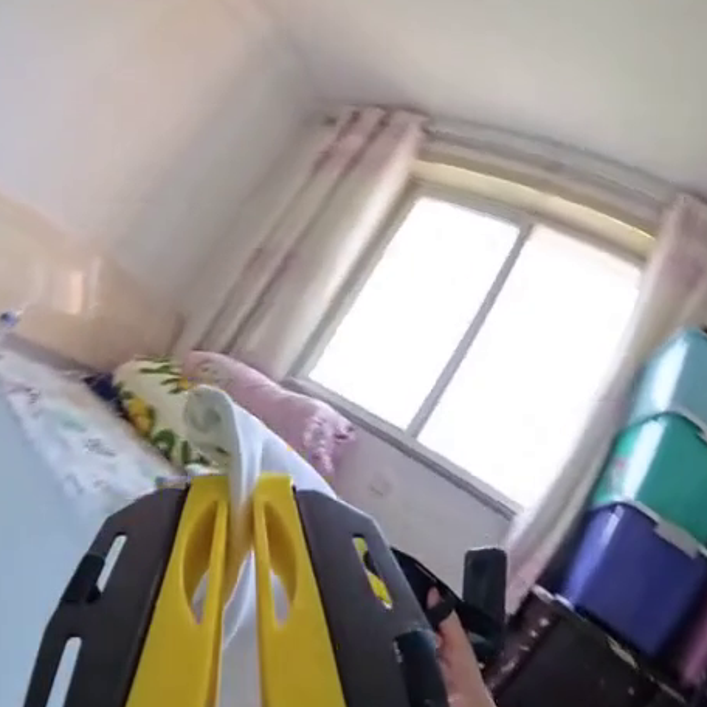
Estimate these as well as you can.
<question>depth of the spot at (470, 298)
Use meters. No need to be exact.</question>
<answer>2.43m</answer>
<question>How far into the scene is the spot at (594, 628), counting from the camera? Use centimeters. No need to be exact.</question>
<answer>98cm</answer>
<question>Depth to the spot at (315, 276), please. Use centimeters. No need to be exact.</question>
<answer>238cm</answer>
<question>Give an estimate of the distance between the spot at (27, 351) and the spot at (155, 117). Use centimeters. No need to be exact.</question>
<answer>144cm</answer>
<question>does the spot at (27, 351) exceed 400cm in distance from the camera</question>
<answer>no</answer>
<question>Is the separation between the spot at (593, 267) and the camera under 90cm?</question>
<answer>no</answer>
